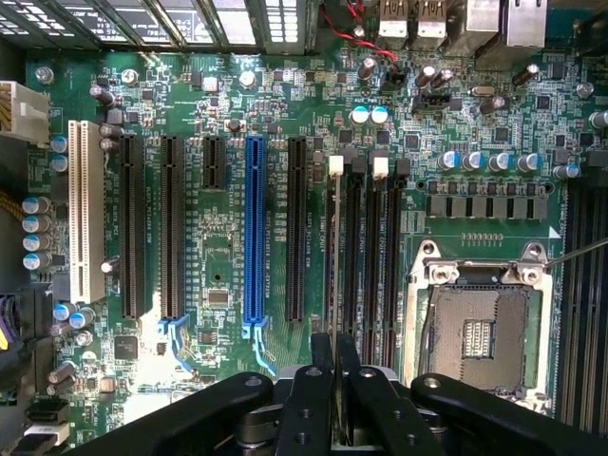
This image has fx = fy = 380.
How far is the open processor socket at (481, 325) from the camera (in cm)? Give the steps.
Real size ≈ 7.8 cm
Edge pixels: (403, 324), (550, 327)
Size in pixels = √((550 − 403)² + (327 − 324)²) = 147 px
Depth = focal length × real size ÷ size in pixels = 380 × 7.8 ÷ 147 = 20.2 cm
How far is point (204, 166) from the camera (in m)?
0.178
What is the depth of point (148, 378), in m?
0.193
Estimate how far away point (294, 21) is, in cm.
15.2
